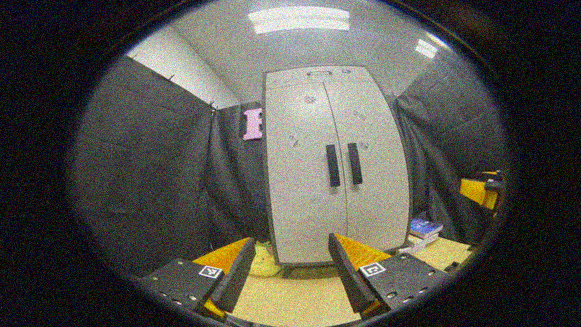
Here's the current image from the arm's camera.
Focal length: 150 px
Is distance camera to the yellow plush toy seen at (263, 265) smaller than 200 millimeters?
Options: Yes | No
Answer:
No
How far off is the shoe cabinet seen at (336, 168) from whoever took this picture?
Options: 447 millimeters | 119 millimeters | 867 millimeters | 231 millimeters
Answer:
447 millimeters
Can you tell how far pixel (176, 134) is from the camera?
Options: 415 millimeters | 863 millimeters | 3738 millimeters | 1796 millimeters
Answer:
863 millimeters
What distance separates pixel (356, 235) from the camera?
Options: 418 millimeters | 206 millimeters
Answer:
418 millimeters
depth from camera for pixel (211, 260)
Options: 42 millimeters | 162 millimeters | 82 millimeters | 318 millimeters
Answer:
82 millimeters
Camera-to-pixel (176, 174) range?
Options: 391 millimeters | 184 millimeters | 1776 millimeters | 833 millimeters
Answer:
833 millimeters
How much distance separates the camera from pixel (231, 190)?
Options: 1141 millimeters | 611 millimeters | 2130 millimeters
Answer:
1141 millimeters
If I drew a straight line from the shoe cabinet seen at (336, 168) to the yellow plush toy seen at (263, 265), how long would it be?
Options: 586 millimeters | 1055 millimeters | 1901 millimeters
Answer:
586 millimeters
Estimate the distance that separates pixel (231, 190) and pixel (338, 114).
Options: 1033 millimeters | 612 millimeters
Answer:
1033 millimeters
